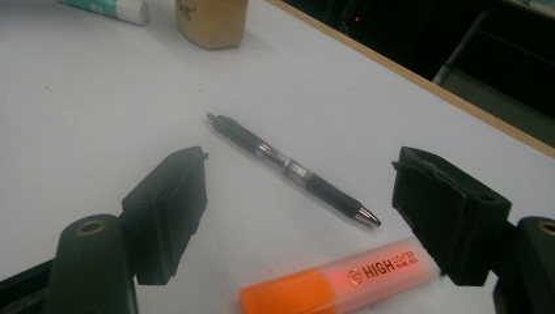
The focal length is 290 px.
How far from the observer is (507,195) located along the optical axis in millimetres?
249

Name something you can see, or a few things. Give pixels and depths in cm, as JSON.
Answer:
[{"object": "orange highlighter", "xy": [340, 280], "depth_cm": 14.0}, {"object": "black pen", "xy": [292, 170], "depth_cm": 20.0}]

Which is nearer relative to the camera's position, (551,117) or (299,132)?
(299,132)

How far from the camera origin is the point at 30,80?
214 millimetres

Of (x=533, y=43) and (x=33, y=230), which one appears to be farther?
(x=533, y=43)

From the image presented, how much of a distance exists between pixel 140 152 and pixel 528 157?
38.3 cm

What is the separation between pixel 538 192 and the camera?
264mm

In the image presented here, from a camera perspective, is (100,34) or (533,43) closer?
(100,34)

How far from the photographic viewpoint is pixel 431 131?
300 mm

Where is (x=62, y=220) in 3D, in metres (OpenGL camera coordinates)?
(-0.110, -0.033, -0.145)

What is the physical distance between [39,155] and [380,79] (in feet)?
1.167

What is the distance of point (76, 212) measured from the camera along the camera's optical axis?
0.489ft

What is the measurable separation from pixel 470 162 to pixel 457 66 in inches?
56.83

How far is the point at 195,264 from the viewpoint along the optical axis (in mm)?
144

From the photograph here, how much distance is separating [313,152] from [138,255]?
178 mm

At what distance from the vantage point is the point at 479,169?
27.0 centimetres

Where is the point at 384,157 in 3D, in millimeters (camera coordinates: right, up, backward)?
(94, -1, -248)

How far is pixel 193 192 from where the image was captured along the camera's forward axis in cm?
8.5
